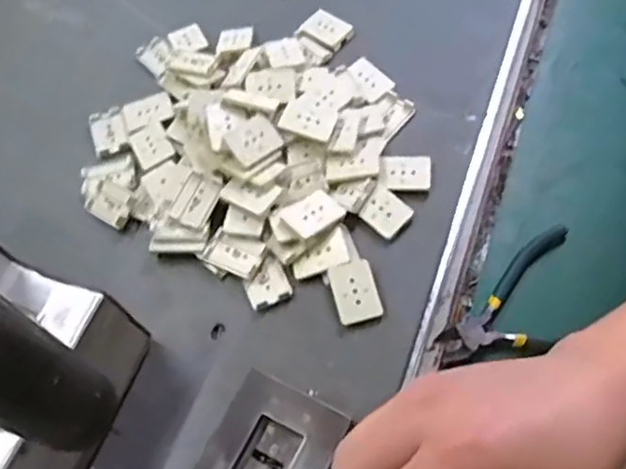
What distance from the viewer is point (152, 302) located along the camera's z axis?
1.334ft

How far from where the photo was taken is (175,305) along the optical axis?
0.405 meters

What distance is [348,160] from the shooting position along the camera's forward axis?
42.5cm

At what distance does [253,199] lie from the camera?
407 millimetres

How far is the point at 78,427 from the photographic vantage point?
240 millimetres

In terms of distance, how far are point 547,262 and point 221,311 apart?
22.6 cm

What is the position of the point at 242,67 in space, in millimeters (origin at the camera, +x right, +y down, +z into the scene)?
(-52, -125, 460)

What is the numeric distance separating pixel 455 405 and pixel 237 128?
25.2cm

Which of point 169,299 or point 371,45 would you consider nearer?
point 169,299

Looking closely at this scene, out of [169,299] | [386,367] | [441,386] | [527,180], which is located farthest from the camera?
[527,180]

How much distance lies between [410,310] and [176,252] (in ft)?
0.520

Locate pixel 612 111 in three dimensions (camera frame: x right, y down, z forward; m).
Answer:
(0.231, -0.095, 0.466)

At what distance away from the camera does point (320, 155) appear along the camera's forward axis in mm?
430

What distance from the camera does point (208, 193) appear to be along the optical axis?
41.8 cm

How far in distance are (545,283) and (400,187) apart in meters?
0.119

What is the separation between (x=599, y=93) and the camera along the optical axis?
47.7 centimetres

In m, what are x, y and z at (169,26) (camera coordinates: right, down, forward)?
(-0.121, -0.176, 0.522)

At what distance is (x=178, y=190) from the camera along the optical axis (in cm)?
42.6

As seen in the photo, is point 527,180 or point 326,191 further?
point 527,180

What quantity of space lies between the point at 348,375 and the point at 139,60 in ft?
1.008

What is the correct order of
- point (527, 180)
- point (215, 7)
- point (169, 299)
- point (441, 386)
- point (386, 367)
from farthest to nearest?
point (215, 7)
point (527, 180)
point (169, 299)
point (386, 367)
point (441, 386)

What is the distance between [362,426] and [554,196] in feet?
0.883

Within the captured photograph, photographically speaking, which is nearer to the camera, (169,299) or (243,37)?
(169,299)
